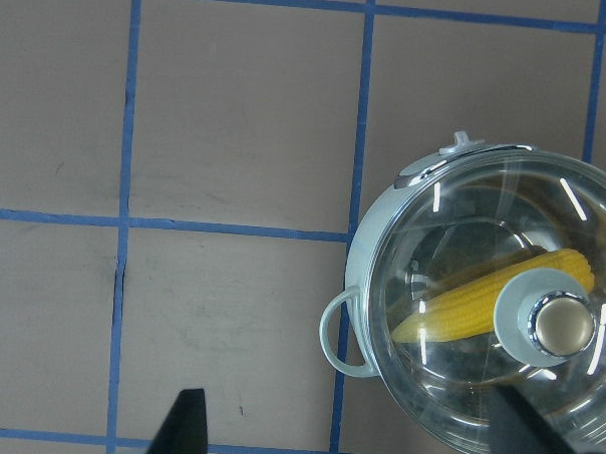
**Can you see the pot?**
yes

